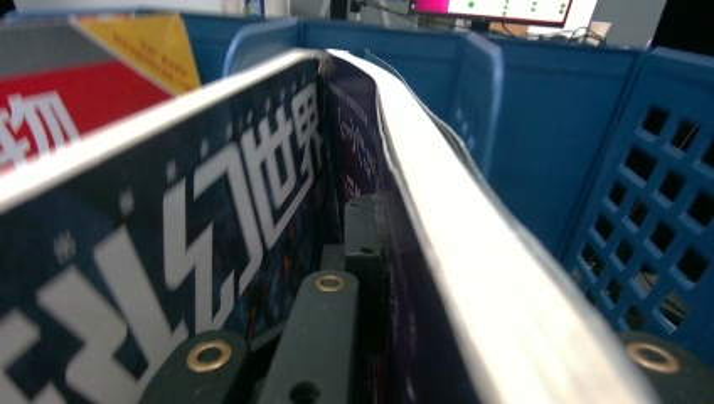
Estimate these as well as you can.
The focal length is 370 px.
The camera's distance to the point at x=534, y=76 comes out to 17.7cm.
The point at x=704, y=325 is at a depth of 12.2cm.
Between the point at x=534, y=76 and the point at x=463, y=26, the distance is 157.3cm.
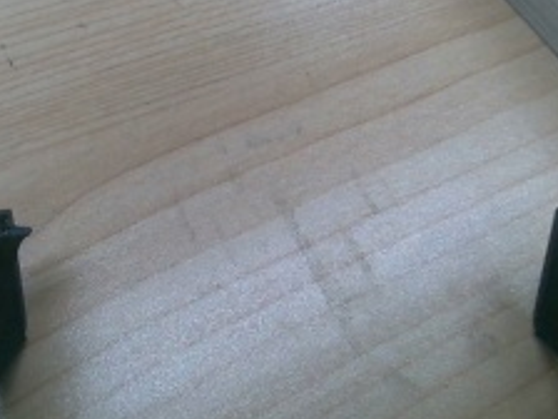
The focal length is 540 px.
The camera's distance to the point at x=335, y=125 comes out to 12.0cm.
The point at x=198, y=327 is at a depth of 9.9cm.
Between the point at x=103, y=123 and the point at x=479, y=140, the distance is 8.2cm.
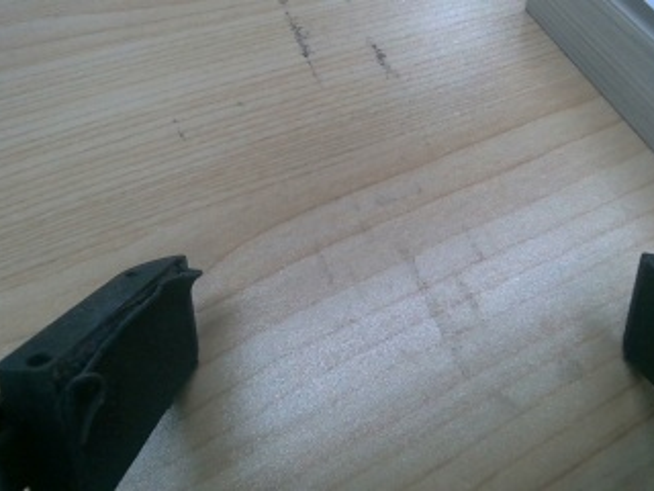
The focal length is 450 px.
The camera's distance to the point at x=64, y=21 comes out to 15.5cm.
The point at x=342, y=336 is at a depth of 10.1cm.
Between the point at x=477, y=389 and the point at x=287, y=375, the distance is 4.1cm.
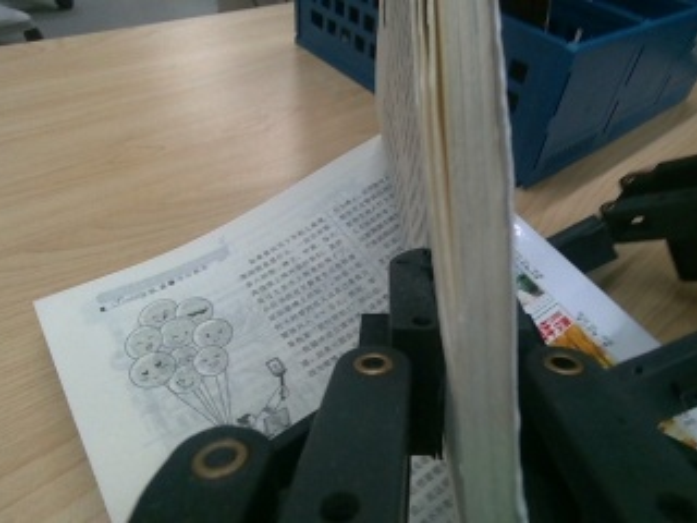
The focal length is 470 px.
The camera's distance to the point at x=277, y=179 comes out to 28.5cm.
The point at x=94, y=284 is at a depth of 21.7cm.
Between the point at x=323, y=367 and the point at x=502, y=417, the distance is 12.7cm.
